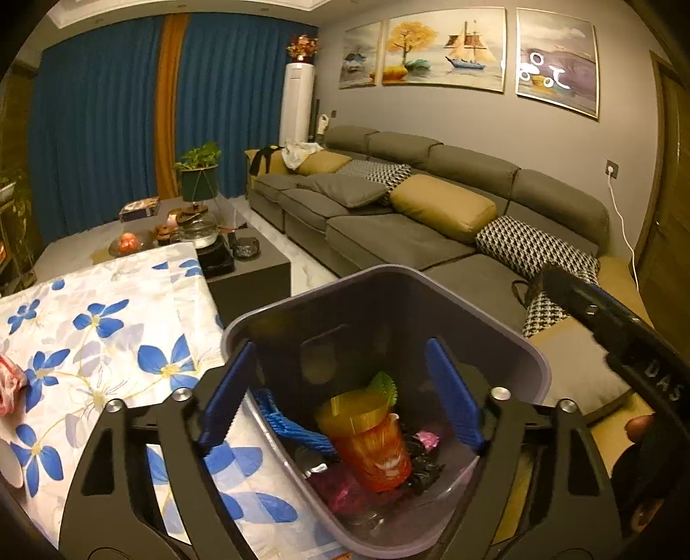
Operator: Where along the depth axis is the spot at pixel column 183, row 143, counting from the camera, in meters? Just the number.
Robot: 2.250
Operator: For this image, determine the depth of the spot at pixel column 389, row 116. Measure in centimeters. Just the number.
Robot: 200.6
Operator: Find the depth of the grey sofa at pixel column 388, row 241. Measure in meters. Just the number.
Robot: 1.177
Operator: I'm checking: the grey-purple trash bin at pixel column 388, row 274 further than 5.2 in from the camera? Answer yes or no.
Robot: yes
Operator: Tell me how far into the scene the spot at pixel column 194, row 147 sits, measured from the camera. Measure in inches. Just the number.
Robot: 92.9
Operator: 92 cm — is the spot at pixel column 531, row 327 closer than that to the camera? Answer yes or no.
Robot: yes
